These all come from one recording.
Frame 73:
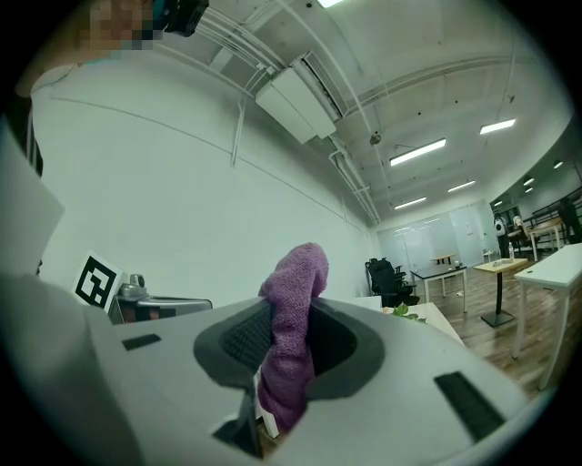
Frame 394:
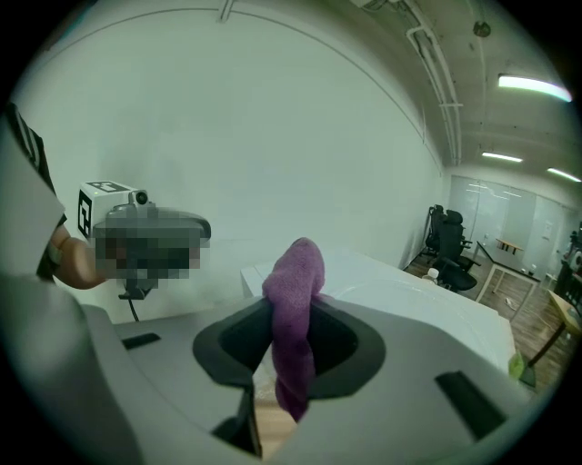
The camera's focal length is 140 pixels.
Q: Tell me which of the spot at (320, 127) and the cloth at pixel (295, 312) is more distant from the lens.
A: the spot at (320, 127)
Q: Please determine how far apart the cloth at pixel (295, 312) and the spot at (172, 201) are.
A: 54 centimeters
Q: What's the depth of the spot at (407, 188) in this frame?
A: 128 centimeters
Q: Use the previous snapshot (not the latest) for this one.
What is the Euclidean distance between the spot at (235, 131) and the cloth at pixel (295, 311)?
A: 153 centimeters
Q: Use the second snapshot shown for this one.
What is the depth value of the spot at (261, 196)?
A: 54 centimeters
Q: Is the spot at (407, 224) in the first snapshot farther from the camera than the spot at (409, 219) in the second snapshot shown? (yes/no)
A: yes
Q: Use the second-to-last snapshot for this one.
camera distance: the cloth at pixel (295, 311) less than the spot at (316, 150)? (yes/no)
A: yes
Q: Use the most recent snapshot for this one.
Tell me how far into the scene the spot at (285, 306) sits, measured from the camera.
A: 8 centimeters
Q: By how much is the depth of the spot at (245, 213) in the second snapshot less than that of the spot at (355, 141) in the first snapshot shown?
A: 199 centimeters
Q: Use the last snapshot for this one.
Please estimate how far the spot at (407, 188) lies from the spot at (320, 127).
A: 141 centimeters
